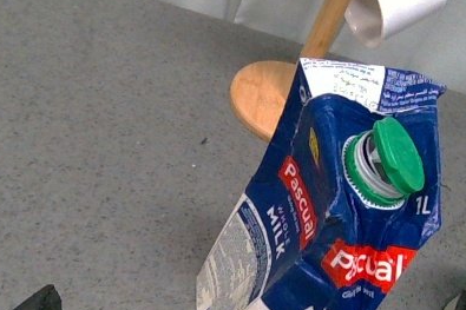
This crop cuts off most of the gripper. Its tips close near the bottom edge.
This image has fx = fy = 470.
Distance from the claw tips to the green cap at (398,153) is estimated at 3.9 in.
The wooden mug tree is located 16.6 in from the end effector's fingertips.
